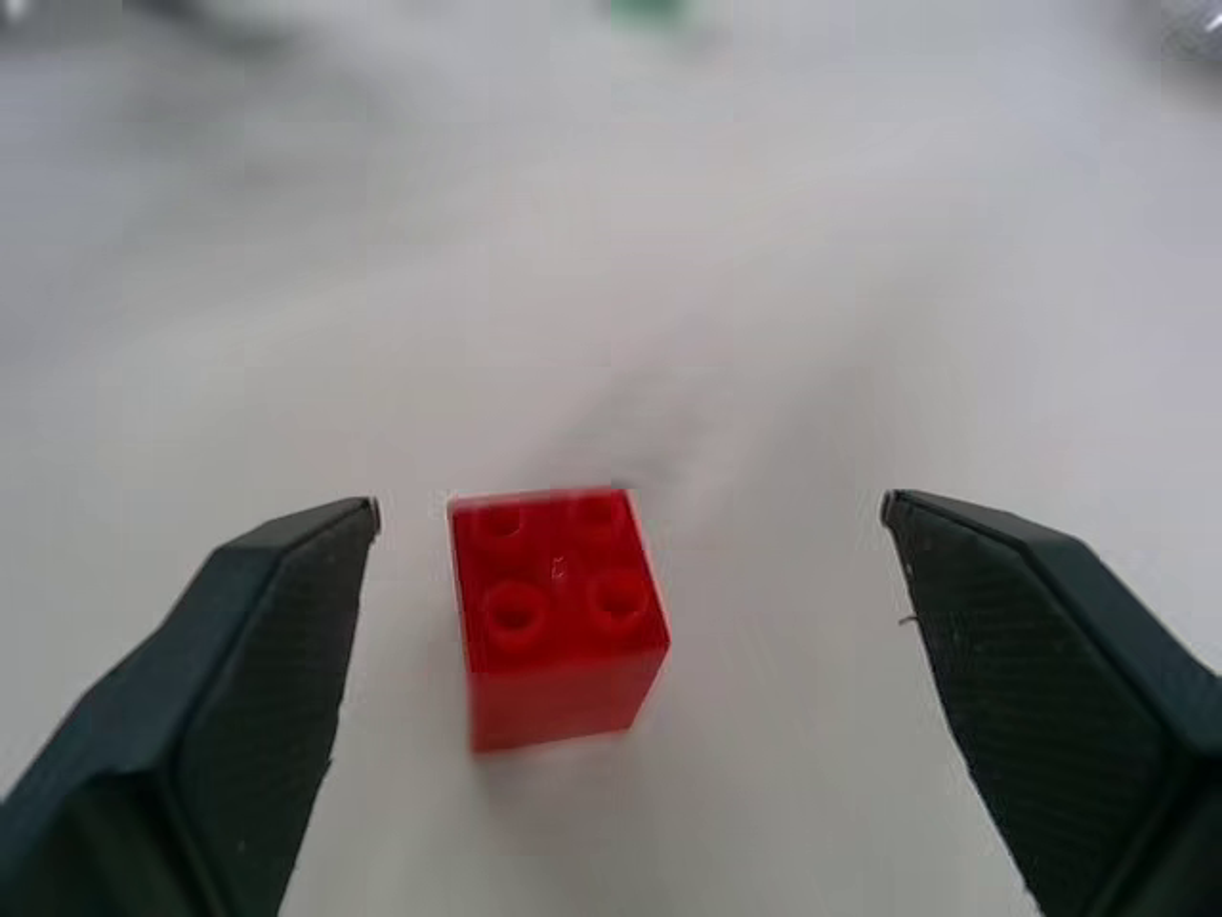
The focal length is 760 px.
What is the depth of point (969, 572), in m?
0.083
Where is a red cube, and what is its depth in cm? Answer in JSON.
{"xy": [556, 610], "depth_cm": 12.1}
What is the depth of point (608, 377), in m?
0.204
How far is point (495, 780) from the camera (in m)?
0.137
